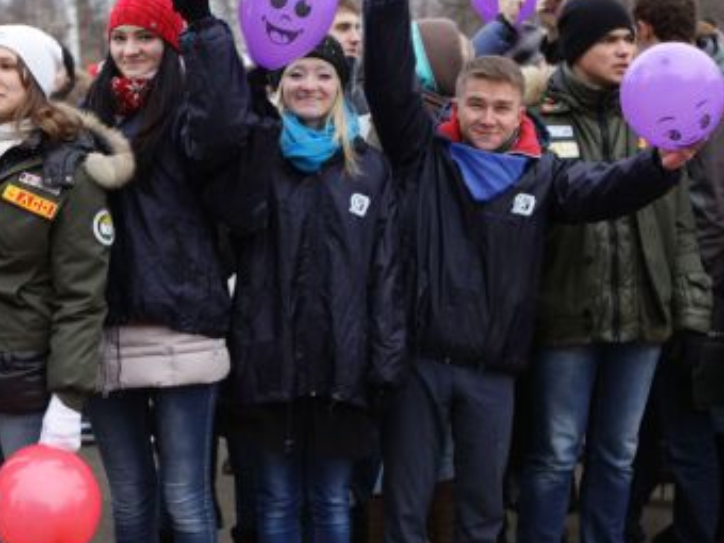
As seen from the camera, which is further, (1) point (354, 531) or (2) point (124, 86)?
(1) point (354, 531)

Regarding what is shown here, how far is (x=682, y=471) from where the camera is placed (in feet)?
15.0

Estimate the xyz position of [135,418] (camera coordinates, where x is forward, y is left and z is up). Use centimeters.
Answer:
(353, 69, -44)

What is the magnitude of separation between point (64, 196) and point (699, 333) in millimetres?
2315

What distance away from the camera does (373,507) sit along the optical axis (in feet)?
14.2

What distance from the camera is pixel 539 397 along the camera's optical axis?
411cm

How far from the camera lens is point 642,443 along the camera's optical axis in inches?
200

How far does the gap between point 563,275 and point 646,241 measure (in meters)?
0.32

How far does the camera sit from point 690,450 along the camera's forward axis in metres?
4.60

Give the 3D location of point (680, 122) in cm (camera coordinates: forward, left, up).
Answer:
(357, -94, 44)

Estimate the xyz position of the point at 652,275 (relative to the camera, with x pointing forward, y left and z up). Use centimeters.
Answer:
(407, -98, -1)

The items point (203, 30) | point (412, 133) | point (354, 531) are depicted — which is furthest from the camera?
point (354, 531)

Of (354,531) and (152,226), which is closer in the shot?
(152,226)

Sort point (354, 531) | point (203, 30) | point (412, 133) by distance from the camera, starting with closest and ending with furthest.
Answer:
point (203, 30), point (412, 133), point (354, 531)

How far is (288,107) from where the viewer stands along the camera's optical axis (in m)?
3.66

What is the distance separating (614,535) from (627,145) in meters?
1.38

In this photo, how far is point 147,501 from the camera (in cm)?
359

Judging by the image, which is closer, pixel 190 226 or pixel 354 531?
pixel 190 226

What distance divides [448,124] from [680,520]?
183 centimetres

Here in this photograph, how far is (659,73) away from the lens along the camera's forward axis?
11.7 ft

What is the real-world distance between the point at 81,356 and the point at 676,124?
1.87m

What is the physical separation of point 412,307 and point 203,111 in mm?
995

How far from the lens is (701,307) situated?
4.24 meters
